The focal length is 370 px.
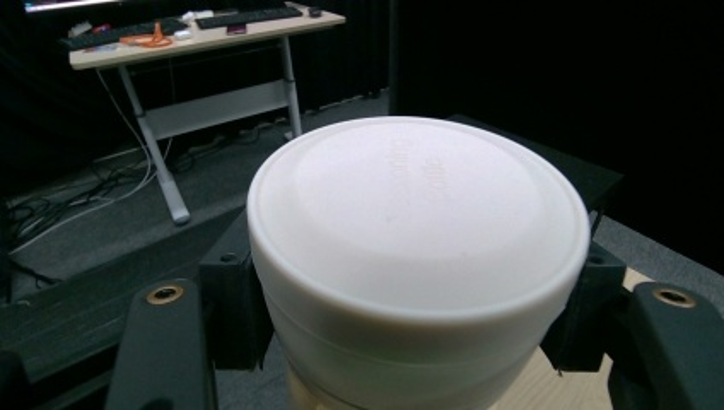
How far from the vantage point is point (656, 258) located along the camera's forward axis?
132.7 centimetres

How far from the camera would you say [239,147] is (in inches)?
83.59

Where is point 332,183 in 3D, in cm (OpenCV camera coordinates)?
(-0.5, -0.4, 7.2)

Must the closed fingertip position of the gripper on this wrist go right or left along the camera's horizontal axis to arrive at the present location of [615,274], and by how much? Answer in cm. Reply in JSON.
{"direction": "right", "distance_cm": 3.9}

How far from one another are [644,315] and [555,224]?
0.02m

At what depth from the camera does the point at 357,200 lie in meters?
0.07

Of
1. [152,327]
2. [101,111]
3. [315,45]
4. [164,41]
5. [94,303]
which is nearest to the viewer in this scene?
[152,327]

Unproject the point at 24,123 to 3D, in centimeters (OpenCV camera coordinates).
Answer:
(-142.9, -34.4, 156.4)

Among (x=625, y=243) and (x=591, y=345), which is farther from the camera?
(x=625, y=243)

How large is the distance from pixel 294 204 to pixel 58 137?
211.7 cm

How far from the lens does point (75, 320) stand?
228 mm

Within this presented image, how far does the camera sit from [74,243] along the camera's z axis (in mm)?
1513

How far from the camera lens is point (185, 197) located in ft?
5.69

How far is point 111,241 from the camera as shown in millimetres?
1521

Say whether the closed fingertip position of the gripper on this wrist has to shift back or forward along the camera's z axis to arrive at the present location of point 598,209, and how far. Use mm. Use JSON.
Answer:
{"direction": "forward", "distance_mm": 224}

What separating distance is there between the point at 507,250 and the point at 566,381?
0.45 m

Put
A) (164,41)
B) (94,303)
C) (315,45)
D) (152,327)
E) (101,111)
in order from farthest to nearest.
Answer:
(315,45), (101,111), (164,41), (94,303), (152,327)

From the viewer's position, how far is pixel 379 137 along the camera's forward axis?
85mm

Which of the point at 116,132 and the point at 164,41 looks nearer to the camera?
the point at 164,41

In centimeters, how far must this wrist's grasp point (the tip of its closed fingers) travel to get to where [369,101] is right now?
260.7

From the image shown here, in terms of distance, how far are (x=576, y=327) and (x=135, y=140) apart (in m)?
2.19

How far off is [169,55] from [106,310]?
1.22 m

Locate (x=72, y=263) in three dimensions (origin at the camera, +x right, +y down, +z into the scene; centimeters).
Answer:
(-111.9, 23.1, 142.5)

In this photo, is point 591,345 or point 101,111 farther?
point 101,111

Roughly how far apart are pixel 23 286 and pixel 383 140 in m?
1.80

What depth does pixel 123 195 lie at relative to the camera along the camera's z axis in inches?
70.03

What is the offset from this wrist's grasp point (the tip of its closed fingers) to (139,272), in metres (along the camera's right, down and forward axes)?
(-0.167, 0.041, 0.148)
